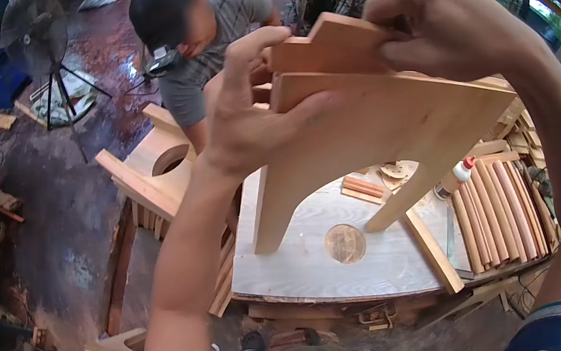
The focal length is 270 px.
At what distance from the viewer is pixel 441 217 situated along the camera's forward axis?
0.762 metres

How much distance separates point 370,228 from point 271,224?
343 millimetres

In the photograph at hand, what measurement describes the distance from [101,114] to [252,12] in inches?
82.95

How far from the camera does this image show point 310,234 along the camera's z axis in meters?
0.695

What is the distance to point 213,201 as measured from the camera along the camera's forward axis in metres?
0.246

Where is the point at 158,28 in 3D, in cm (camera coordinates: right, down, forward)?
(-28.9, -32.7, 49.1)

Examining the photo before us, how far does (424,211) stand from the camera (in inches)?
30.27

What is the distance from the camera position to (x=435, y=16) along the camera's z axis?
0.377 feet

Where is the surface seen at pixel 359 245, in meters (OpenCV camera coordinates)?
(0.215, 0.198, 0.691)

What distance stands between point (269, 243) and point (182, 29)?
0.522 meters

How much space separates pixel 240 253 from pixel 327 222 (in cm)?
25.1

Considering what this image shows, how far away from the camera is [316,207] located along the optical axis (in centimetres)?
75.1

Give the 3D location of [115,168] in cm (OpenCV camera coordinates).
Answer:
(-64.1, -1.1, 88.3)

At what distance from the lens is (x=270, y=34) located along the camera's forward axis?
16.7cm

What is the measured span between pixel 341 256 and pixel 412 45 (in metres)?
0.602

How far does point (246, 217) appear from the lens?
0.687 m

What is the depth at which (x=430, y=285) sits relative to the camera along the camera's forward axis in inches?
24.48
